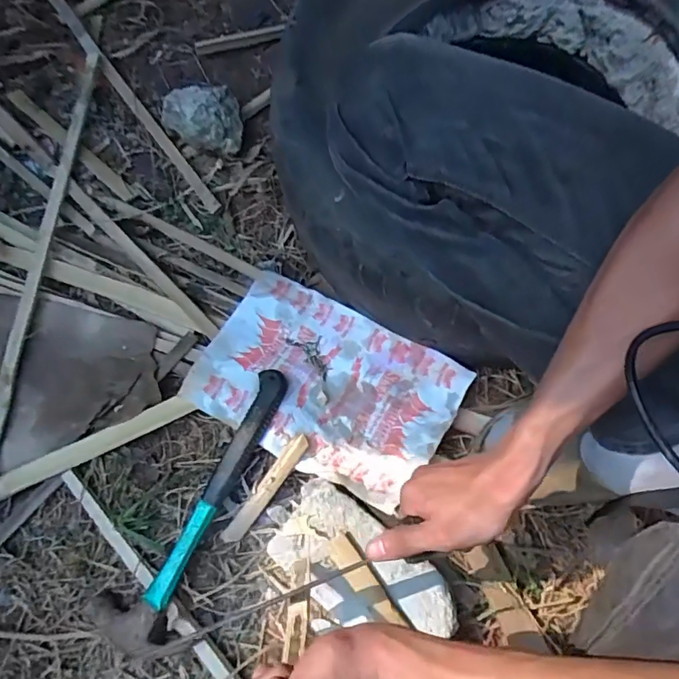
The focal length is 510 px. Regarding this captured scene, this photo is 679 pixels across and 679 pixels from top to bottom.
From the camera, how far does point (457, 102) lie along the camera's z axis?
346 millimetres

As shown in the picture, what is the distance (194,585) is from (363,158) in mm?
484

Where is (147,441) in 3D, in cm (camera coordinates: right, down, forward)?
(-24.1, 12.9, 63.1)

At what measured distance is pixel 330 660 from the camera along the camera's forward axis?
0.955ft

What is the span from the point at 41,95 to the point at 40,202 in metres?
0.19

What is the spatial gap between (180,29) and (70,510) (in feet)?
2.50

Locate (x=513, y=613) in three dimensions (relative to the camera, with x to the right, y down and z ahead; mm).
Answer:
(179, 282, 512)

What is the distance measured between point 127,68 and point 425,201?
66.5 cm

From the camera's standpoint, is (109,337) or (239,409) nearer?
(239,409)

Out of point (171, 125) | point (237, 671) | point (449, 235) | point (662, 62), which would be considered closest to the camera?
point (449, 235)

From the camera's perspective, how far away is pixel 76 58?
2.702 ft

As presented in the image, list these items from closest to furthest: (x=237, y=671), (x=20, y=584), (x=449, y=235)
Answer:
(x=449, y=235) < (x=237, y=671) < (x=20, y=584)

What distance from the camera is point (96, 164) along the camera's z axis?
0.76 metres

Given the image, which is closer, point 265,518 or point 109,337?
point 265,518

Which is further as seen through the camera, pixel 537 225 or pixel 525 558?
pixel 525 558

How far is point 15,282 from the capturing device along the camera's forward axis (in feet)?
2.29

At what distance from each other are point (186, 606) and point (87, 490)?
18.3cm

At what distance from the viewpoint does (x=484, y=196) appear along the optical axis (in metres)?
0.36

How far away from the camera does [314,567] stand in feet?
1.64

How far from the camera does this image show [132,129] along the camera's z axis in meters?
0.78

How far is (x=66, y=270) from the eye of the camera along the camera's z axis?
0.70 m

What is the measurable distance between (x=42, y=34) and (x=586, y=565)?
1.10 m

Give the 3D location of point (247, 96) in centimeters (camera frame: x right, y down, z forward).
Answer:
(-14.6, -38.5, 81.1)
